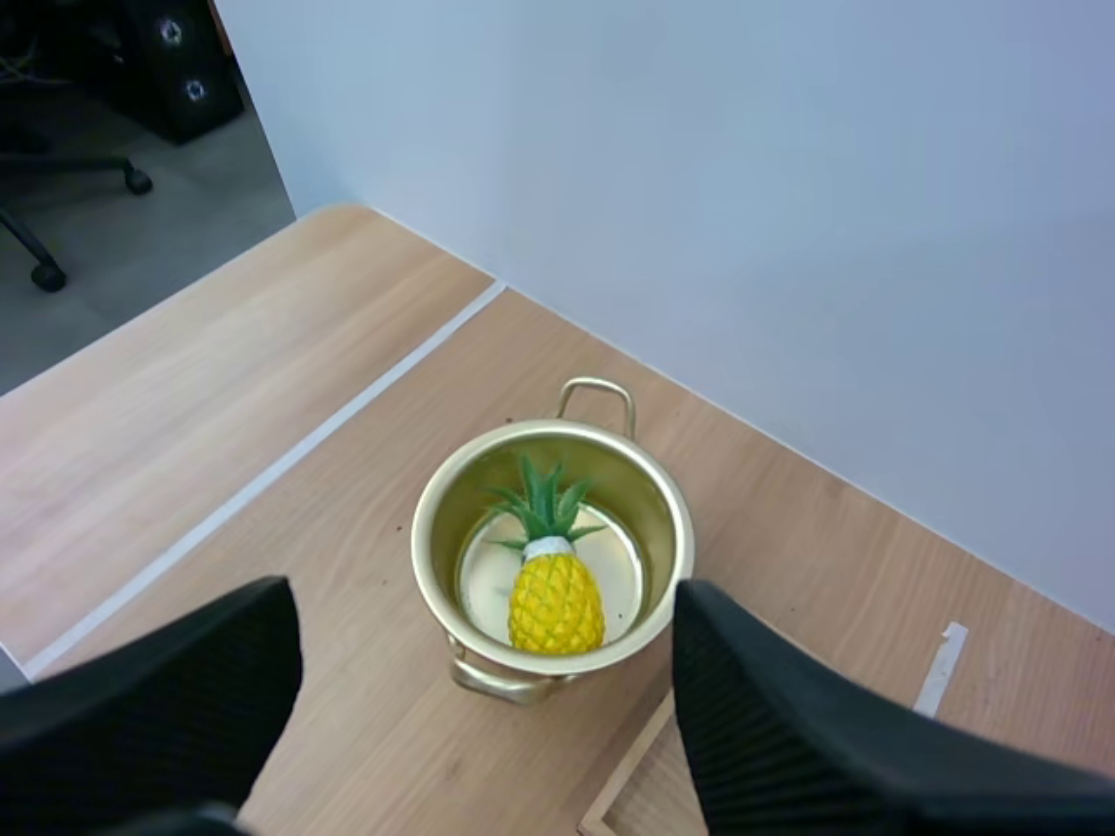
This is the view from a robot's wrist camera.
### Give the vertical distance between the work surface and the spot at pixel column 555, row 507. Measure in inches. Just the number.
1.8

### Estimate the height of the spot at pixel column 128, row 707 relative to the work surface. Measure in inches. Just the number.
13.8

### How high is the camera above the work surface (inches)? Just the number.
16.9

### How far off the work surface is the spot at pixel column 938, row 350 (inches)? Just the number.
5.7

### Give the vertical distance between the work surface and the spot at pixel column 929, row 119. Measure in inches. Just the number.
10.4

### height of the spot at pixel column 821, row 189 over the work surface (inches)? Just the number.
8.3

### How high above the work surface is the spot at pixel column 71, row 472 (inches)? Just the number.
0.0

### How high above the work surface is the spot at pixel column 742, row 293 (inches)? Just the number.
4.6

